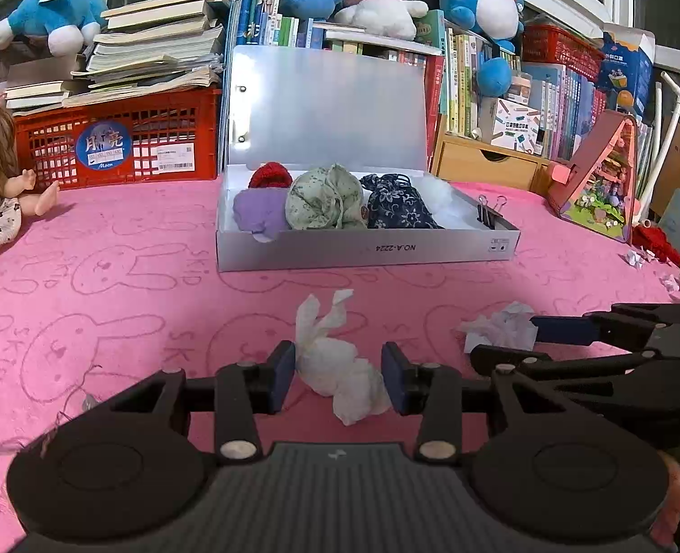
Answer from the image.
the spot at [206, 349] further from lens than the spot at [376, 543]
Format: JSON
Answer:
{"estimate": true}
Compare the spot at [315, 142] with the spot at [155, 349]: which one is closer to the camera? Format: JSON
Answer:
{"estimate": "spot at [155, 349]"}
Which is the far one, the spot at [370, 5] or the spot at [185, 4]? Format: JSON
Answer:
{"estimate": "spot at [370, 5]"}
